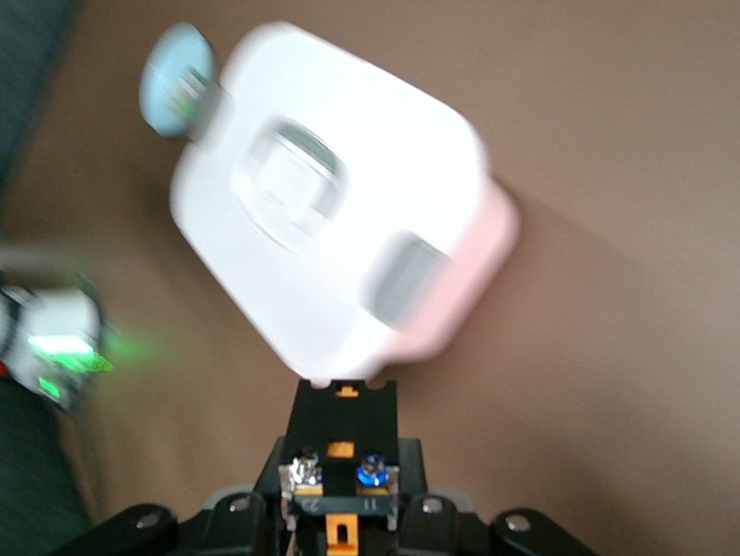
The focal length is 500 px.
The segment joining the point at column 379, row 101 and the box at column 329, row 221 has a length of 10.3 cm.
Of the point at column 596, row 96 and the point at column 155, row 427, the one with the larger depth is the point at column 155, row 427.
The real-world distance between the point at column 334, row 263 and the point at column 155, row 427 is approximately 55.1 cm.
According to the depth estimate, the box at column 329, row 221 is 41.1 cm from the camera.
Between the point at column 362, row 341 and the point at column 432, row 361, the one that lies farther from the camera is the point at column 432, row 361.
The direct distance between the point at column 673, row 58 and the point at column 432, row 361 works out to 34.3 cm.
